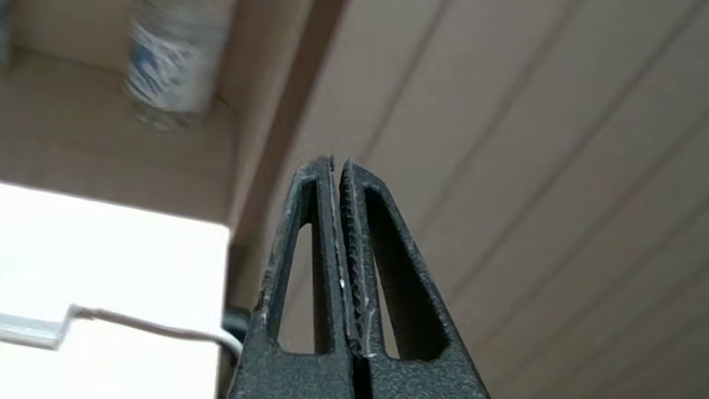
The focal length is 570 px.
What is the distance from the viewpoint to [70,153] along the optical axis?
0.385 meters

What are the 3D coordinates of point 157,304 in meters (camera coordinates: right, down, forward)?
(-0.117, 0.062, 0.328)

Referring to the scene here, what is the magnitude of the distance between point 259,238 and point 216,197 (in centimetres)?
5.0

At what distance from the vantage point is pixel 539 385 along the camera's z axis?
47.94 inches

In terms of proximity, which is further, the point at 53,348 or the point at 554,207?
the point at 554,207

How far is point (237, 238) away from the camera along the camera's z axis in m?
0.381

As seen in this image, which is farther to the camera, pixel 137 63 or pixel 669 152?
pixel 669 152

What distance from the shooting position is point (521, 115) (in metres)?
0.663

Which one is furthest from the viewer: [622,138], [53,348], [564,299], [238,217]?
[564,299]

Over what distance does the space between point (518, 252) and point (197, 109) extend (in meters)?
0.567

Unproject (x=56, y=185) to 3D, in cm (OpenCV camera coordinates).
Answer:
(-19.9, -0.9, 35.9)

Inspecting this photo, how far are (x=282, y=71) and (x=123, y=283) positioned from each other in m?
0.156

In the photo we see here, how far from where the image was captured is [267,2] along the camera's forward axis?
1.374ft

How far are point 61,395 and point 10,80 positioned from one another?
265mm

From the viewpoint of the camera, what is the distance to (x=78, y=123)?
16.08 inches

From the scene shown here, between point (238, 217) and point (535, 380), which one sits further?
point (535, 380)

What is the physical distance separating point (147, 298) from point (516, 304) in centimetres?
75.4

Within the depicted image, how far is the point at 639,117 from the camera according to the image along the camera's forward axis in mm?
692

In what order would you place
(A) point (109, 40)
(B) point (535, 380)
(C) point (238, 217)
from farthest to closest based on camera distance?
(B) point (535, 380) → (A) point (109, 40) → (C) point (238, 217)

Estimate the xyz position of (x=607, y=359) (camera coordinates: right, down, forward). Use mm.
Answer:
(479, 308, 1155)

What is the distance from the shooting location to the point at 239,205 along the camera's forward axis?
1.236 ft

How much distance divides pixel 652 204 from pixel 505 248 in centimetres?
19.6

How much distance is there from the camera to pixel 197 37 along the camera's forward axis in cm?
39.0
